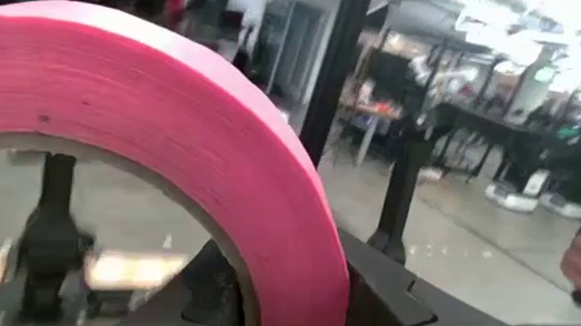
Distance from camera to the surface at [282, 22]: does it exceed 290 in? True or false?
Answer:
False
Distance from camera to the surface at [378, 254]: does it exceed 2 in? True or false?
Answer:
True
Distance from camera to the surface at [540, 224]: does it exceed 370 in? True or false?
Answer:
False
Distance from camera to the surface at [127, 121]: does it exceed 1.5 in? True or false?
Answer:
True
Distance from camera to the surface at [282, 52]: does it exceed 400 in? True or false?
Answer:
False
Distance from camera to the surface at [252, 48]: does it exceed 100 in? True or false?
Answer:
True
